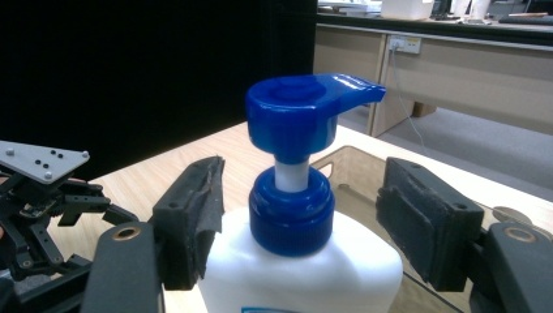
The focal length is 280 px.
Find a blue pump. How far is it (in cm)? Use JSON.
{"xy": [294, 103], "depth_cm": 8.6}
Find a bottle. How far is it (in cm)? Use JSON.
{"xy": [298, 260], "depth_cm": 11.8}
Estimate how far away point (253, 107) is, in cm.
8.8
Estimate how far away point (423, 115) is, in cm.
215.1
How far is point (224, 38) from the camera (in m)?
1.39
